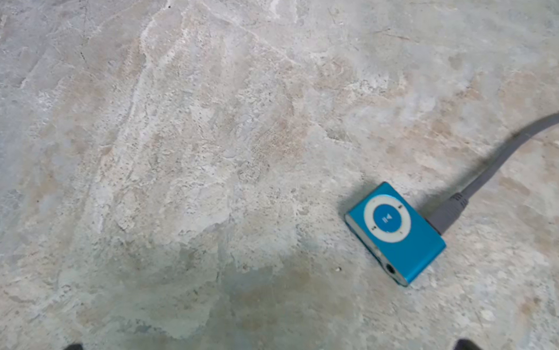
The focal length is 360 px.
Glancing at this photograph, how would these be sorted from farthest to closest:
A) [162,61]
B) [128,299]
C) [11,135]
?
[162,61], [11,135], [128,299]

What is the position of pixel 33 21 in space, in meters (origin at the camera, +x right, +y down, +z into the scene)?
(-0.181, -0.106, 0.250)

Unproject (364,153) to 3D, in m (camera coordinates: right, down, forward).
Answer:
(0.050, -0.012, 0.213)

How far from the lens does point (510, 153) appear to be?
21.6 cm

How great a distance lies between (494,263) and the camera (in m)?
0.187

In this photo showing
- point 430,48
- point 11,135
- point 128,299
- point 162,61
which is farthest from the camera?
point 430,48

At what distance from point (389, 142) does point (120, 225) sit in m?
0.158

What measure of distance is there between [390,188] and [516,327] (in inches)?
3.14

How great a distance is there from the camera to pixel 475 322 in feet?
0.564

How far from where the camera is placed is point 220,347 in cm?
15.7

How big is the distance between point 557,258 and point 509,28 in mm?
177

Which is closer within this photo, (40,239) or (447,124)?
(40,239)

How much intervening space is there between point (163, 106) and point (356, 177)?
0.409ft

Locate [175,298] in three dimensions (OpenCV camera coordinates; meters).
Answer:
(-0.047, 0.052, 0.165)

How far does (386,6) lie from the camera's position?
28.4 cm

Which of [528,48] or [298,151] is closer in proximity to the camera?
[298,151]

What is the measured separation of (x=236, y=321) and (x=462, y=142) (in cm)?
16.5

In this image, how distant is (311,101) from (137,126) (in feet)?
0.356

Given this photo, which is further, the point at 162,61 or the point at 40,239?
the point at 162,61

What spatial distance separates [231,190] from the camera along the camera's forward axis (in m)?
0.195

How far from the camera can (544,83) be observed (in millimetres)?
253

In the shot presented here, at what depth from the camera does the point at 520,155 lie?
0.221m

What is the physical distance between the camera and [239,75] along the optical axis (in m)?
0.237
